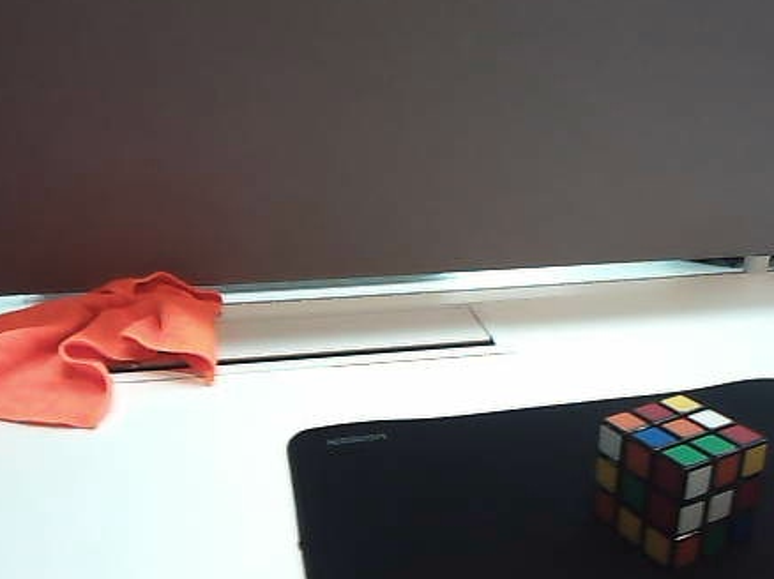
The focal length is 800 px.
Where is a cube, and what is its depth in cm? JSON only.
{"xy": [681, 466], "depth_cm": 36.0}
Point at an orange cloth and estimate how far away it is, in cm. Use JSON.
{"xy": [29, 364], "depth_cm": 55.9}
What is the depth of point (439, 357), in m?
0.614
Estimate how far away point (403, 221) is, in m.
0.711
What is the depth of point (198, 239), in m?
0.678
